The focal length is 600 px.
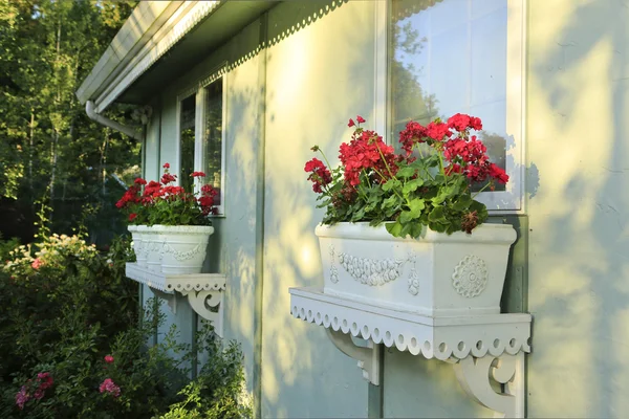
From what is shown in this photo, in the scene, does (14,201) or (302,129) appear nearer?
(302,129)

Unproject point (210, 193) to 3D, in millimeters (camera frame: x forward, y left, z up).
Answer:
(4332, 758, 118)

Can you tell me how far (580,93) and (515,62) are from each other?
0.86ft

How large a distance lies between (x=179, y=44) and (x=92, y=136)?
8.89m

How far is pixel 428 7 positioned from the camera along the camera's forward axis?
238 centimetres

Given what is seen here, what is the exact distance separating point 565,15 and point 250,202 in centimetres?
252

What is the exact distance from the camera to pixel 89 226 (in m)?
11.6

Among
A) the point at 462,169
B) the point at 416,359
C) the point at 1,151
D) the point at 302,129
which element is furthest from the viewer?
the point at 1,151

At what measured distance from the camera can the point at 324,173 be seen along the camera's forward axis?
2.26 meters

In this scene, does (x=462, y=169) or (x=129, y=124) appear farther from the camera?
(x=129, y=124)

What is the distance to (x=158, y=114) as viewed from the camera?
649 centimetres

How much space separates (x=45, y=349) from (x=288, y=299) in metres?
3.70

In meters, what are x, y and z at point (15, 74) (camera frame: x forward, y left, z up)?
(7.66, 3.85, 1.73)

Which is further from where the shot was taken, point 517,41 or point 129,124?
point 129,124

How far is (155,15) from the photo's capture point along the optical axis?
3.99 m

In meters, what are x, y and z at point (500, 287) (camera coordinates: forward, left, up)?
(1.79, -0.56, -0.23)

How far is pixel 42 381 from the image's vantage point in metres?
4.23

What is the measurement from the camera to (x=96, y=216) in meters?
11.7

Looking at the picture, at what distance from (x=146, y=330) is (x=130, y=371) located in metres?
0.38

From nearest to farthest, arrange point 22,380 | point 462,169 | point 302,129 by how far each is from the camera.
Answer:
point 462,169
point 302,129
point 22,380

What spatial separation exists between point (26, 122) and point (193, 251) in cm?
714

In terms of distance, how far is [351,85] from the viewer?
283cm

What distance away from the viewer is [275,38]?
12.1 ft
